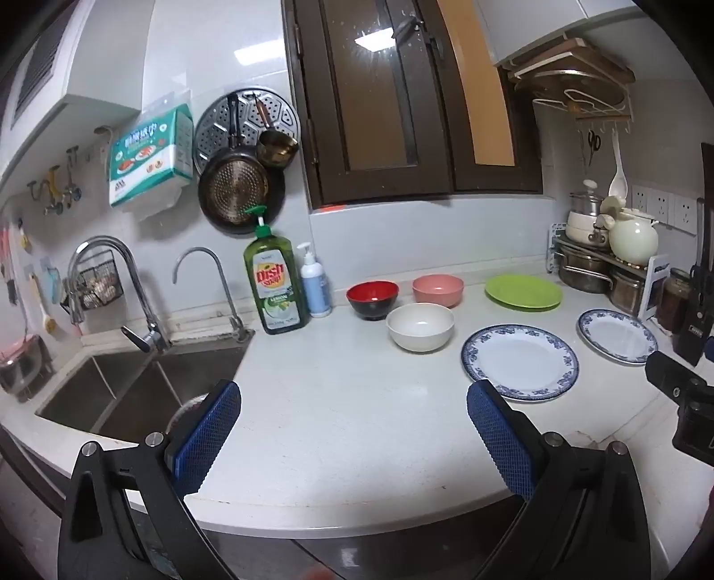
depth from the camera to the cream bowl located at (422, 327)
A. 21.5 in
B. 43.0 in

A. 21.5 in

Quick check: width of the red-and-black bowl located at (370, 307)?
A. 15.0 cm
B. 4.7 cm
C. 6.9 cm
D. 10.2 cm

D. 10.2 cm

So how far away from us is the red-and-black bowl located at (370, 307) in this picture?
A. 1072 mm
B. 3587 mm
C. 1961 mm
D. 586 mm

D. 586 mm

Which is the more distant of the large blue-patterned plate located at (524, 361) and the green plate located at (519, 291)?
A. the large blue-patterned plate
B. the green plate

B. the green plate

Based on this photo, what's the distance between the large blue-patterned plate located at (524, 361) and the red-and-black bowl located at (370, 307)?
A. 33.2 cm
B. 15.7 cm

A. 33.2 cm

